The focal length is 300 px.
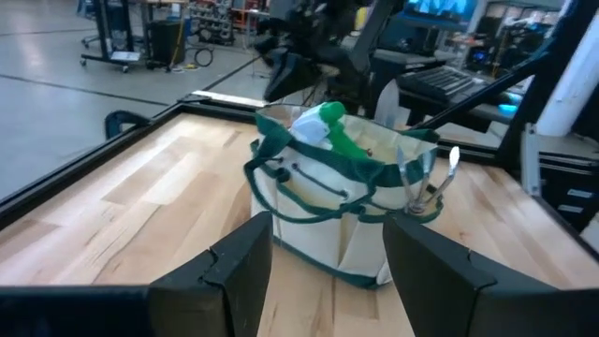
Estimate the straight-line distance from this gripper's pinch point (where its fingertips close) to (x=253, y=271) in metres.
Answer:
0.040

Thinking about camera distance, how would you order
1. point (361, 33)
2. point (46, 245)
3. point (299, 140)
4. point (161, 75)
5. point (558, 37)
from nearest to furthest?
point (299, 140)
point (46, 245)
point (361, 33)
point (558, 37)
point (161, 75)

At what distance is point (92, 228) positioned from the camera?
1.133 feet

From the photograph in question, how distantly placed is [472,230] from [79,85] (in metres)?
3.890

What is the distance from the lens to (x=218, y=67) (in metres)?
4.478

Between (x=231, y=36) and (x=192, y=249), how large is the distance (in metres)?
5.638

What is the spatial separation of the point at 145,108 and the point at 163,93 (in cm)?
45.5

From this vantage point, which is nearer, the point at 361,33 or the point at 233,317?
the point at 233,317

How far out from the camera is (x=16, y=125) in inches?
89.45

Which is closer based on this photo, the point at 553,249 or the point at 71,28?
the point at 553,249

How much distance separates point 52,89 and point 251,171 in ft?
12.145

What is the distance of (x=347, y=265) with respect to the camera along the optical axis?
0.310 metres

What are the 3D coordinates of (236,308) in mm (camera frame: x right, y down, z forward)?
(-14, 30, 66)

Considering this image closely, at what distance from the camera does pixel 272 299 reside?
0.981 feet

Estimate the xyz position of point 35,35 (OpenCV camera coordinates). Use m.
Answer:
(-4.010, -2.040, 4.507)

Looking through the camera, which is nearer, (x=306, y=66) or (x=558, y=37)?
(x=306, y=66)

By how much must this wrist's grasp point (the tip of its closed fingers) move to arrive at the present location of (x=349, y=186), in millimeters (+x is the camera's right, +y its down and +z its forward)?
(29, -6, 144)

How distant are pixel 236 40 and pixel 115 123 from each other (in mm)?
5412

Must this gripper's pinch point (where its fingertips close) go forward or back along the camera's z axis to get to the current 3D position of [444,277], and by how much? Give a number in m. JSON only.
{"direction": "back", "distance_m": 0.040}

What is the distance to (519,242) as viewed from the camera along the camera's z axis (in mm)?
435

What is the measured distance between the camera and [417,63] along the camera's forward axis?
99.1 centimetres

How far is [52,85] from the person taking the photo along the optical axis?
3.082 meters

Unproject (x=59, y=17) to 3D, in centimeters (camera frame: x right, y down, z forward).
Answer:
(-411.3, -260.3, 508.1)

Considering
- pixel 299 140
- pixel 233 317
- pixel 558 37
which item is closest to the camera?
pixel 233 317

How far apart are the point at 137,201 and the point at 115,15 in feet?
13.604

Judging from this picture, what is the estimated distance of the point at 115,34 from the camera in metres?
3.590

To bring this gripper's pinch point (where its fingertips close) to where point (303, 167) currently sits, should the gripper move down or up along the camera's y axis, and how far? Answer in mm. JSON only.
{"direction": "up", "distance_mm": 22}
